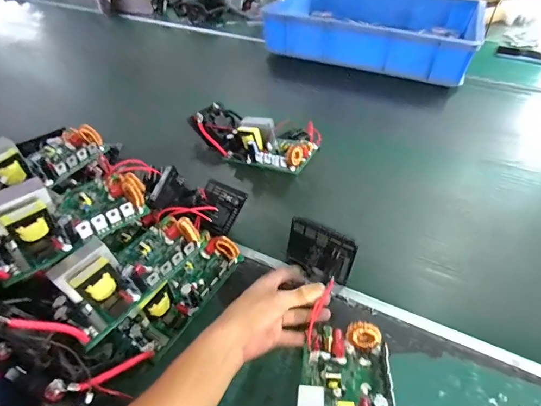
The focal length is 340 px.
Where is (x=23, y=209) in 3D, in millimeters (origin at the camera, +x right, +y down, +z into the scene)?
(-296, 8, 415)

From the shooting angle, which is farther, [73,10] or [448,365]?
[73,10]

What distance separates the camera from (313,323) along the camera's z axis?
0.436m

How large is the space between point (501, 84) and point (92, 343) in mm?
1483

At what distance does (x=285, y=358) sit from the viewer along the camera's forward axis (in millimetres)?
433

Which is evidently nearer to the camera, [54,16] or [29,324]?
[29,324]

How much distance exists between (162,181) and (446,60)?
77.9 cm

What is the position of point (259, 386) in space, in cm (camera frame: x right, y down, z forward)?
(-1.4, 22.3, 41.9)

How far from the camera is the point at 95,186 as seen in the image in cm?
51.5

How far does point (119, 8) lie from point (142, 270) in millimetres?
1340

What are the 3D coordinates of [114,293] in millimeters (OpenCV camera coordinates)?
(-196, 113, 434)

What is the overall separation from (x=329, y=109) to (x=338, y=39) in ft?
1.329

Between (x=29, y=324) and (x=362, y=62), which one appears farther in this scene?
(x=362, y=62)

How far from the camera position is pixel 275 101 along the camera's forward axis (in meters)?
1.305

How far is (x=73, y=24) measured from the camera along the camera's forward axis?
138.7 centimetres

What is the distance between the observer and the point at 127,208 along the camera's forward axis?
48.3cm

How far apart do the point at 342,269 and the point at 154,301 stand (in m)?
0.260

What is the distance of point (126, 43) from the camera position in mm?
1498

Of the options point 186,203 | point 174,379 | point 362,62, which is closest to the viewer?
point 174,379

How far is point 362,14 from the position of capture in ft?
4.208

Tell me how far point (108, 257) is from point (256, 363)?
9.17 inches

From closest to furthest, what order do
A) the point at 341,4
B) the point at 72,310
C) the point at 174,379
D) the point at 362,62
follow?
the point at 174,379
the point at 72,310
the point at 362,62
the point at 341,4

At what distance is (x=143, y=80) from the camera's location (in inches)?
63.92
